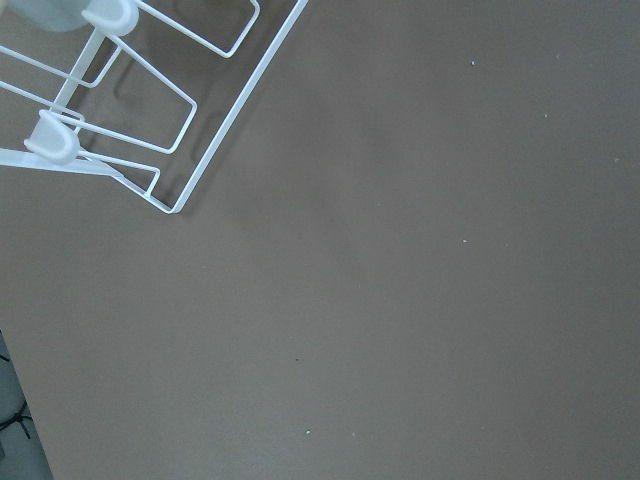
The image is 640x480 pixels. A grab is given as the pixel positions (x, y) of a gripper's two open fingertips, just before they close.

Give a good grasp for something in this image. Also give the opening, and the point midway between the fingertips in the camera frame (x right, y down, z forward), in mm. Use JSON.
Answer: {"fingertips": [[62, 175], [103, 110]], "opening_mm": 43, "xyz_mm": [-129, -54, 252]}

